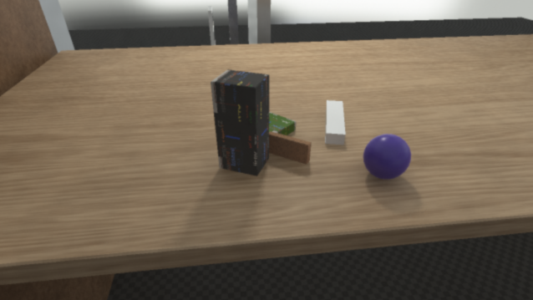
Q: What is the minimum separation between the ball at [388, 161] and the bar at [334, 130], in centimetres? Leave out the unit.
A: 6
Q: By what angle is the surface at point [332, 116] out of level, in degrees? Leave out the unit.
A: 0
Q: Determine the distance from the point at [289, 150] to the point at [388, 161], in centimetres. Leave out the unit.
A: 13
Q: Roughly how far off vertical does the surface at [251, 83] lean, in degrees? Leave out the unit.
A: 89
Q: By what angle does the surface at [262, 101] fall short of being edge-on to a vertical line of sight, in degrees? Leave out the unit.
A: 0
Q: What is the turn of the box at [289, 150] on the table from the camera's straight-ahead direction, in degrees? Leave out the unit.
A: 60
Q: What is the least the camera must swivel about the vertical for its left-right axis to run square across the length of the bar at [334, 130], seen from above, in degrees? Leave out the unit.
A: 9
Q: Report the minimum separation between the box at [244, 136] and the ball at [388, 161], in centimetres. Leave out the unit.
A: 12
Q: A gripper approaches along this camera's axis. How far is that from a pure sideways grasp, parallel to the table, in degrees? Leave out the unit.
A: 31
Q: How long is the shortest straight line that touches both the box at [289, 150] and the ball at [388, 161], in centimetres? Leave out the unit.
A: 7
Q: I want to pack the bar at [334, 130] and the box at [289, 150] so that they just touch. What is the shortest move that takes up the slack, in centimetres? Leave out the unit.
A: 6
